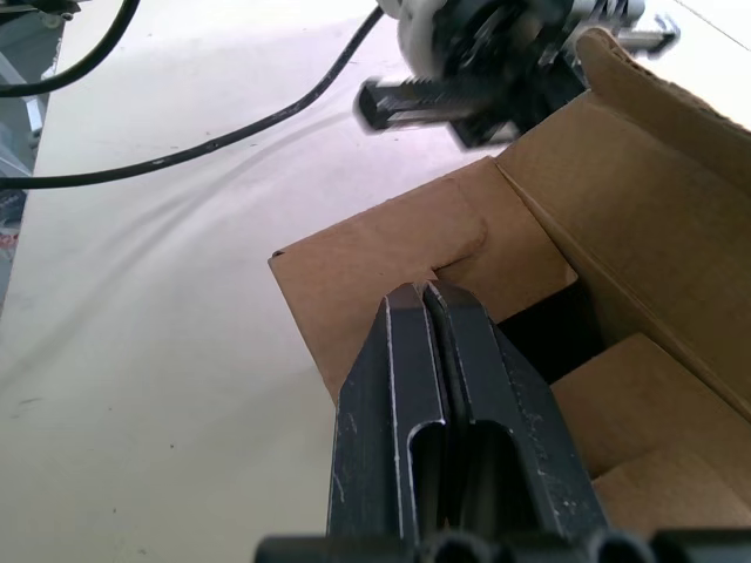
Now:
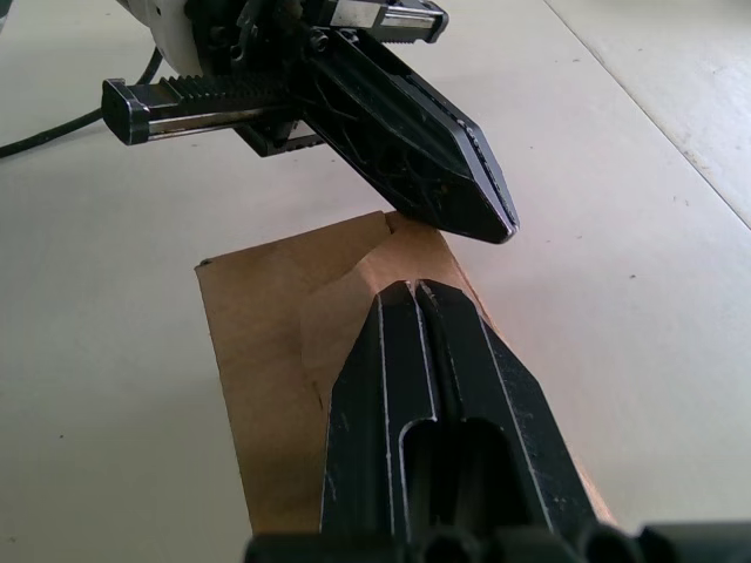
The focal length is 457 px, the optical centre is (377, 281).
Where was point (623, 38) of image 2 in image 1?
out of view
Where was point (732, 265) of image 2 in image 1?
out of view
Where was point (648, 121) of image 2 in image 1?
[725, 47]
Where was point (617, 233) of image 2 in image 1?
hidden
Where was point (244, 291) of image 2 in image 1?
[344, 268]
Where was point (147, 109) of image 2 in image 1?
moved
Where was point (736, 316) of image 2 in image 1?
out of view
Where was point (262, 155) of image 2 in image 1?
moved
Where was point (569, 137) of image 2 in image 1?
hidden
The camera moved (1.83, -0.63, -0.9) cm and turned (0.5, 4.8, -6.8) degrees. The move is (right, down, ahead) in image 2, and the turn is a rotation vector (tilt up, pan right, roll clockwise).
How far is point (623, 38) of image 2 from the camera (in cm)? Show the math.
Match in image 1: out of view, so can't triangulate
Estimated depth ≈ 29.6 cm
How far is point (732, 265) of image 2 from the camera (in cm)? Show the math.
Match in image 1: out of view, so can't triangulate
Estimated depth ≈ 20.1 cm
